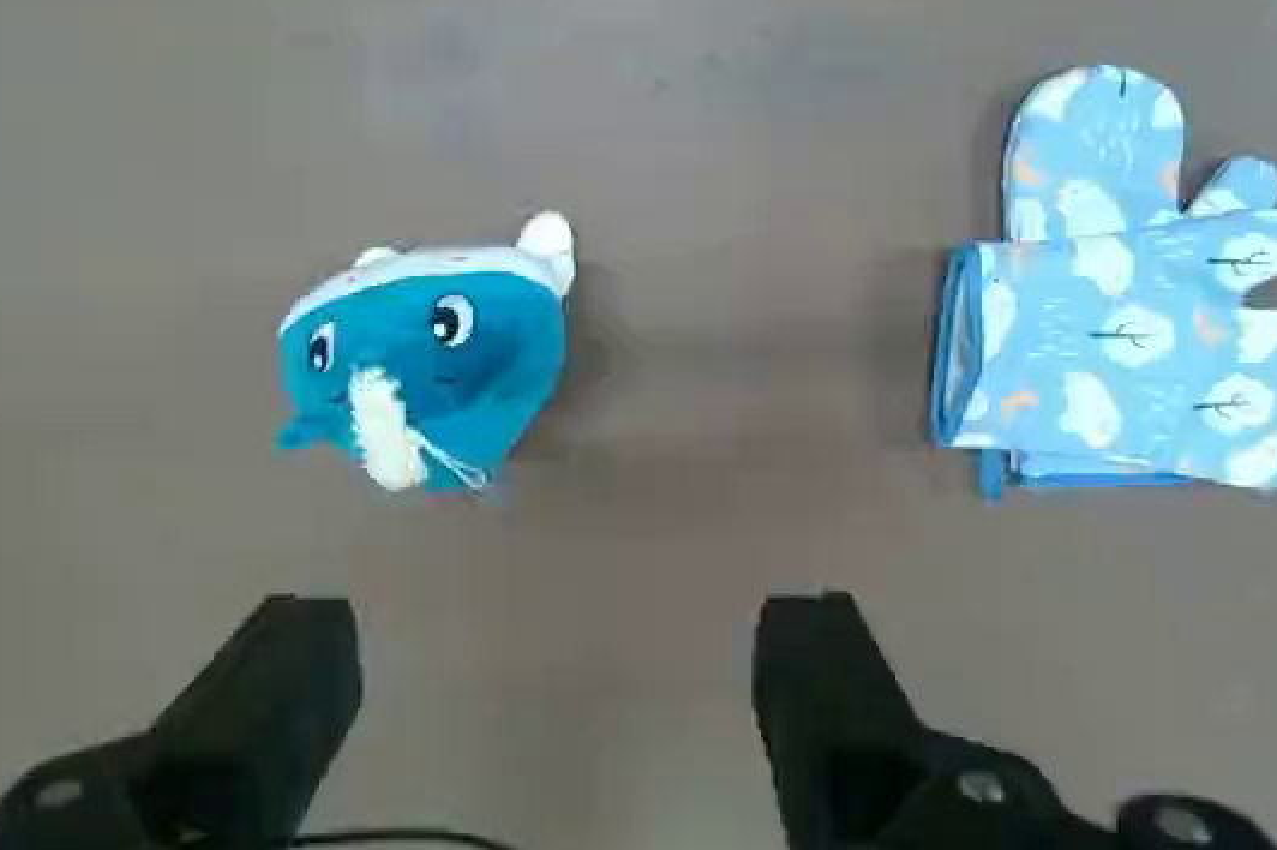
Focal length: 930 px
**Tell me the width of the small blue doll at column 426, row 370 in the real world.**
13.6 centimetres

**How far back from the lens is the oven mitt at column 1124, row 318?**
55.2 centimetres

